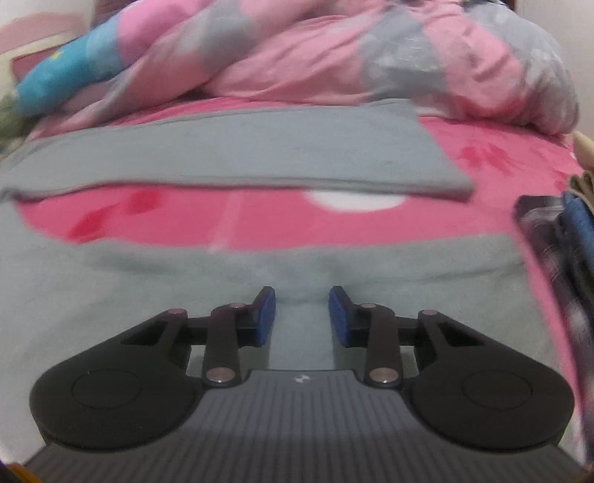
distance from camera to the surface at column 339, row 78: 415 mm
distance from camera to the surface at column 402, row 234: 211 mm
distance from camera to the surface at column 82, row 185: 306 mm
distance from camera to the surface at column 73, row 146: 420 mm
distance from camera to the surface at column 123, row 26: 407 mm
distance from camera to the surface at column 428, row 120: 393 mm
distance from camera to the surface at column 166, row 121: 456 mm
